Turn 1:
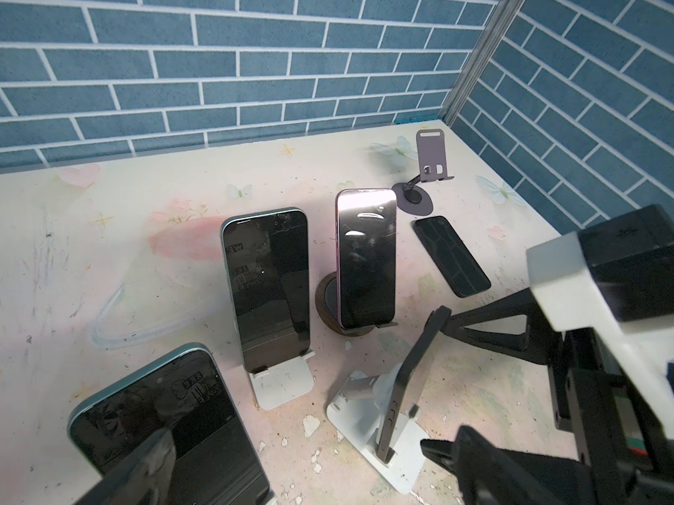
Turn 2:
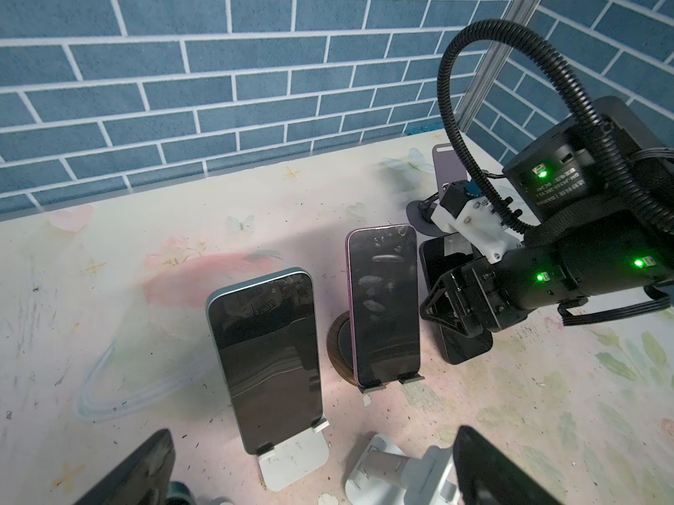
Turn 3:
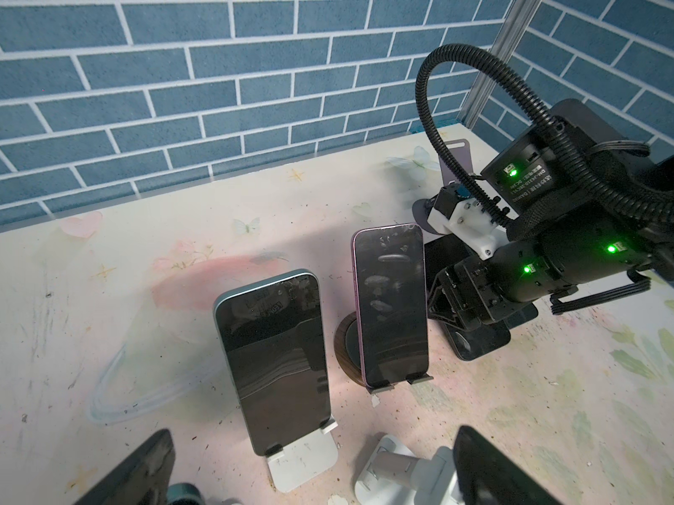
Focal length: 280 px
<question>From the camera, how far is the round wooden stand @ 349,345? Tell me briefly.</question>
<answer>Looks like 32.7 cm.</answer>
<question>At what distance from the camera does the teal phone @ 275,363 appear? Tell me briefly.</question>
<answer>Somewhere near 19.3 cm.</answer>
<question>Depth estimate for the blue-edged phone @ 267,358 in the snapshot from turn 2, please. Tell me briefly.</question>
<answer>Looks like 19.1 cm.</answer>
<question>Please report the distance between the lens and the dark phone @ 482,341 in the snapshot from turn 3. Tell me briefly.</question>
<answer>Maybe 37.1 cm.</answer>
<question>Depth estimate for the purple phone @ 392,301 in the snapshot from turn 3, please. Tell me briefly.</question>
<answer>The purple phone @ 392,301 in the snapshot from turn 3 sits about 27.1 cm away.</answer>
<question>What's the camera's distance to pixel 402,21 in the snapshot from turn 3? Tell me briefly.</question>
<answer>I'd say 48.7 cm.</answer>
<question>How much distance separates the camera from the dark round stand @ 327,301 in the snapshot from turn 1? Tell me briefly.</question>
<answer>It's about 37.1 cm away.</answer>
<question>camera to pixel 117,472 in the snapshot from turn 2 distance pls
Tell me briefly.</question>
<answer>About 6.5 cm.</answer>
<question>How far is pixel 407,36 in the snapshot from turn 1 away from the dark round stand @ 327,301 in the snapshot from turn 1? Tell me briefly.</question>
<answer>Approximately 51.3 cm.</answer>
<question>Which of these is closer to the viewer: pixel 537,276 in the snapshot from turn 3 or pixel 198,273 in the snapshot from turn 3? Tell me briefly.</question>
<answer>pixel 537,276 in the snapshot from turn 3</answer>
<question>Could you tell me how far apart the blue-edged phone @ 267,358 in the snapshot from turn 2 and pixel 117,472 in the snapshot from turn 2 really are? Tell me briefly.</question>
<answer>The distance is about 12.7 cm.</answer>
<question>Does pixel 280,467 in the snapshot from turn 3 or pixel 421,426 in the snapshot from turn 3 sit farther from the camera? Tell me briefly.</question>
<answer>I'd go with pixel 421,426 in the snapshot from turn 3.</answer>
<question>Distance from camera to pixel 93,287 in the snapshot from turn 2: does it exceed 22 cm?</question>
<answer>Yes</answer>
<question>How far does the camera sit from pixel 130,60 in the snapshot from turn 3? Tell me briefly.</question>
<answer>About 33.1 cm.</answer>
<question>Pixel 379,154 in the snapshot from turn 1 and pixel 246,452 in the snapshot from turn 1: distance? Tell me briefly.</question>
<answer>Approximately 56.1 cm.</answer>
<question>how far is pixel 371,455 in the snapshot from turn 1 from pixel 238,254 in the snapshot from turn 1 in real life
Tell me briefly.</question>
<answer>About 23.8 cm.</answer>
